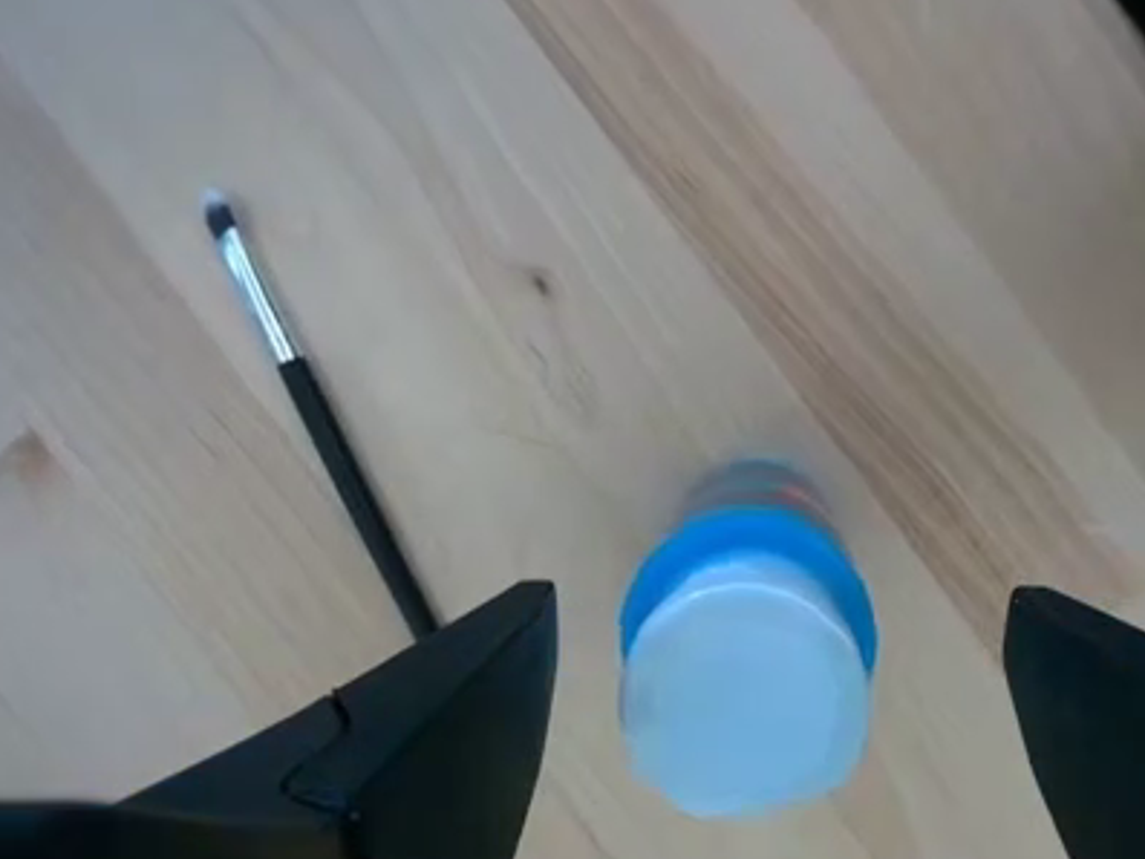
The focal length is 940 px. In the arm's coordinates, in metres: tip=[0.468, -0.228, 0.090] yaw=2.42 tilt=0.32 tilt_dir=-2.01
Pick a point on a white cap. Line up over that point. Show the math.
White cap: at (745, 687)
Going straight down, the gripper lands at: (778, 624)
Offset right in the picture ≈ -0.003 m
Offset up in the picture ≈ -0.004 m
Picture right, in the arm's axes = (cos(yaw), sin(yaw)) = (cos(2.42), sin(2.42)) = (-0.751, 0.661)
Picture up, in the arm's axes = (-sin(yaw), cos(yaw)) = (-0.661, -0.751)
Move = offset right × picture right + offset up × picture up = -0.003 × (-0.751, 0.661) + (-0.004) × (-0.661, -0.751) = (0.005, 0.001) m
Target = tip + move = (0.468, -0.228) + (0.005, 0.001) = (0.473, -0.227) m
Length of the move = √(0.005² + 0.001²) = 0.005 m
Already lined up (within 0.02 m)? 0.005 < 0.02, so yes
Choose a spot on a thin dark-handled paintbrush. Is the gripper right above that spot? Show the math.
Thin dark-handled paintbrush: at (217, 217)
Going straight down, the gripper lands at: (778, 624)
Offset right in the picture ≈ -0.118 m
Offset up in the picture ≈ 0.068 m
Picture right, in the arm's axes = (cos(yaw), sin(yaw)) = (cos(2.42), sin(2.42)) = (-0.751, 0.661)
Picture up, in the arm's axes = (-sin(yaw), cos(yaw)) = (-0.661, -0.751)
Move = offset right × picture right + offset up × picture up = -0.118 × (-0.751, 0.661) + 0.068 × (-0.661, -0.751) = (0.044, -0.129) m
Target = tip + move = (0.468, -0.228) + (0.044, -0.129) = (0.512, -0.357) m
Length of the move = √(0.044² + (-0.129)²) = 0.136 m
Lined up (within 0.02 m)? 0.136 ≥ 0.02, so no
